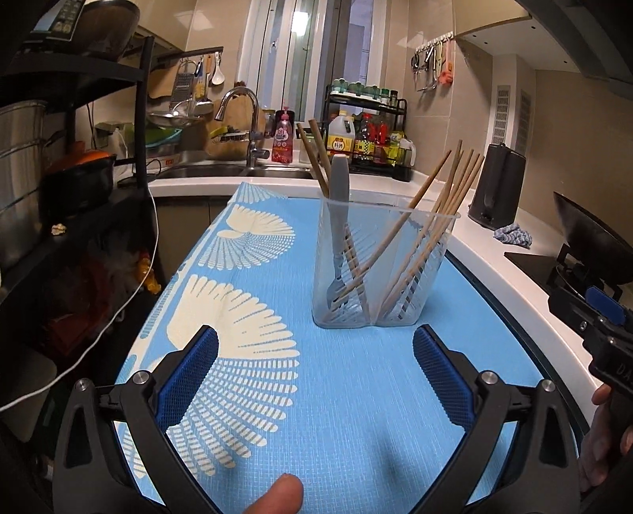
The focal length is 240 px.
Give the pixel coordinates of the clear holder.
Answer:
[381,269]

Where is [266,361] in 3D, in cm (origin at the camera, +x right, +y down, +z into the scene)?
(-5.1, 10.6, 22.7)

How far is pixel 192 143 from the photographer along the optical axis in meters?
1.043

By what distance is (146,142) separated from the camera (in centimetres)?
81.2

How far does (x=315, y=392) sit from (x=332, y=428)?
42 mm

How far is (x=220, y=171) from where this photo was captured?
102.4 cm

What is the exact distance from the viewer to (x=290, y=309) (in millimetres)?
303

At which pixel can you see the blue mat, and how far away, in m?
[336,395], 0.202 m

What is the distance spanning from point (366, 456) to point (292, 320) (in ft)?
0.585

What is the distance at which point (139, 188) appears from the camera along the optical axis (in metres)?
0.578

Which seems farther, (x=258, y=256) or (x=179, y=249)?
(x=179, y=249)

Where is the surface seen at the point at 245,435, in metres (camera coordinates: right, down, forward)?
(-0.058, 0.147, 0.154)

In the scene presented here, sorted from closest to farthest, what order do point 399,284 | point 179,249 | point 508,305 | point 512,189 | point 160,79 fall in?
1. point 399,284
2. point 508,305
3. point 512,189
4. point 179,249
5. point 160,79

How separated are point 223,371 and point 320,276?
0.141 meters

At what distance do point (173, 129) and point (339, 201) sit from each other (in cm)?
107.5

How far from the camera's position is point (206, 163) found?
3.468 ft

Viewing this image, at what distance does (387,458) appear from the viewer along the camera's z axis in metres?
0.143

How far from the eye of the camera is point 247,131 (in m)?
0.963

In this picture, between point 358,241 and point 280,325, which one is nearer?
point 358,241
